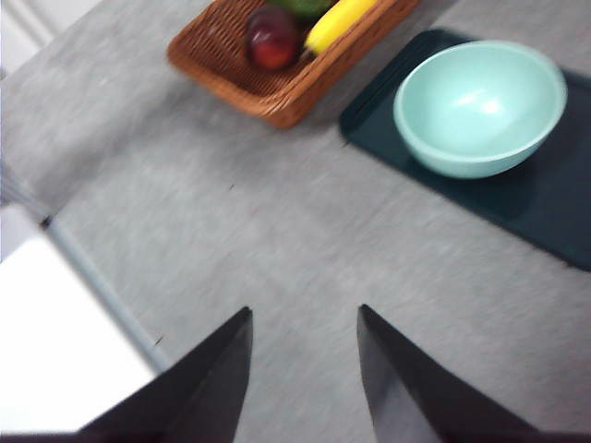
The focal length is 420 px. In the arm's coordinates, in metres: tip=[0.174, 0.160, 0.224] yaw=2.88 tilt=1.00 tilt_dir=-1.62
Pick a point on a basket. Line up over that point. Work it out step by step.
Basket: pixel (208, 51)
Spot straight below the gripper: (392, 423)
Gap right in the image ≈ -0.159 m
Gap up in the image ≈ 0.391 m
Image right, in the arm's axes = (cos(yaw), sin(yaw)) = (cos(2.88), sin(2.88)) = (-0.966, 0.259)
Image up, in the arm's axes = (-sin(yaw), cos(yaw)) = (-0.259, -0.966)
Move = gap right × image right + gap up × image up = -0.159 × (-0.966, 0.259) + 0.391 × (-0.259, -0.966) = (0.052, -0.419) m
New position = tip + move = (0.174, 0.160) + (0.052, -0.419) = (0.226, -0.259) m
Distance to move = √(0.052² + (-0.419)²) = 0.422 m
Already lined up (within 0.02 m)? 0.422 ≥ 0.02, so no
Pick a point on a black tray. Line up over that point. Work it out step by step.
Black tray: pixel (538, 200)
Spot straight below the gripper: (392, 423)
Gap right in the image ≈ 0.133 m
Gap up in the image ≈ 0.153 m
Image right, in the arm's axes = (cos(yaw), sin(yaw)) = (cos(2.88), sin(2.88)) = (-0.966, 0.259)
Image up, in the arm's axes = (-sin(yaw), cos(yaw)) = (-0.259, -0.966)
Move = gap right × image right + gap up × image up = 0.133 × (-0.966, 0.259) + 0.153 × (-0.259, -0.966) = (-0.168, -0.113) m
New position = tip + move = (0.174, 0.160) + (-0.168, -0.113) = (0.006, 0.047) m
Distance to move = √((-0.168)² + (-0.113)²) = 0.202 m
Already lined up (within 0.02 m)? 0.202 ≥ 0.02, so no
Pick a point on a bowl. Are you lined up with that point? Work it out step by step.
Bowl: pixel (476, 108)
Spot straight below the gripper: (392, 423)
Gap right in the image ≈ 0.109 m
Gap up in the image ≈ 0.255 m
Image right, in the arm's axes = (cos(yaw), sin(yaw)) = (cos(2.88), sin(2.88)) = (-0.966, 0.259)
Image up, in the arm's axes = (-sin(yaw), cos(yaw)) = (-0.259, -0.966)
Move = gap right × image right + gap up × image up = 0.109 × (-0.966, 0.259) + 0.255 × (-0.259, -0.966) = (-0.171, -0.218) m
New position = tip + move = (0.174, 0.160) + (-0.171, -0.218) = (0.003, -0.058) m
Distance to move = √((-0.171)² + (-0.218)²) = 0.277 m
Lined up (within 0.02 m)? 0.277 ≥ 0.02, so no
